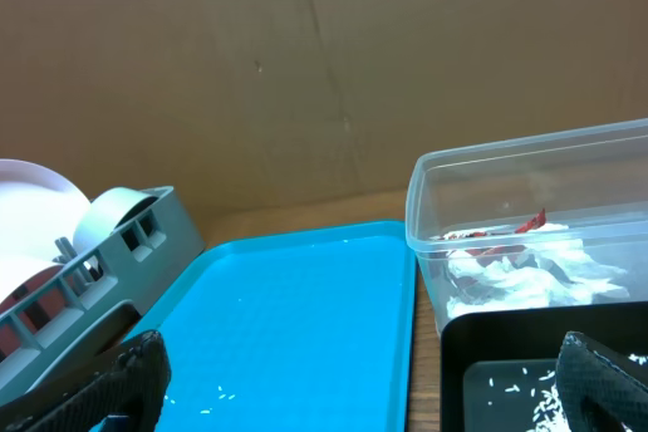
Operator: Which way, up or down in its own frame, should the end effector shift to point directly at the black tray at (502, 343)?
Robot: Move down.
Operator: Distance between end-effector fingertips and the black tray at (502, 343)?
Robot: About 0.242 m straight-line.
